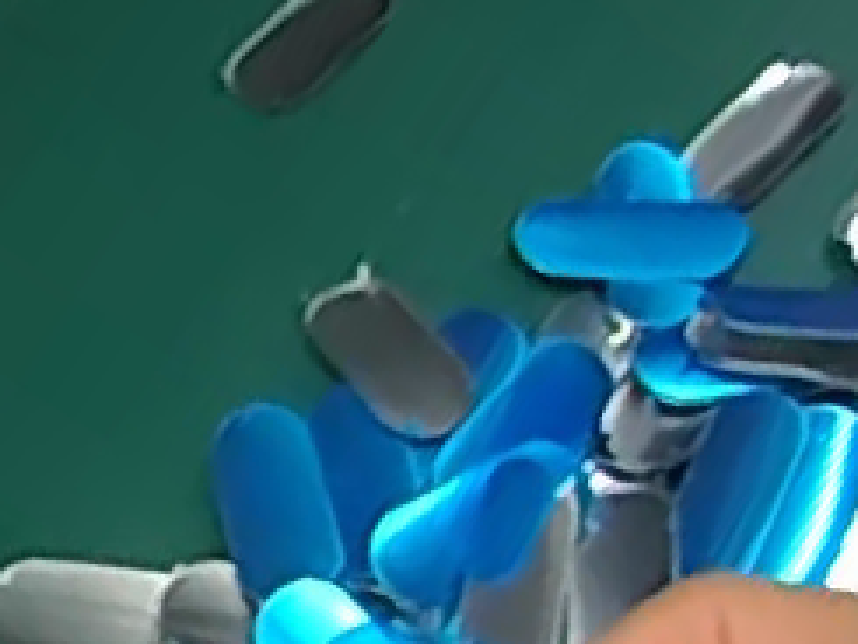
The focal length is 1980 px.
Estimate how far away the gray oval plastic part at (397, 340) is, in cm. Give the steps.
Endpoints: (323, 289), (454, 428)
Real size ≈ 4.8 cm
Apparent size = √((454 − 323)² + (428 − 289)²) = 191 px
Distance = focal length × real size ÷ apparent size = 1980 × 4.8 ÷ 191 = 49.8 cm
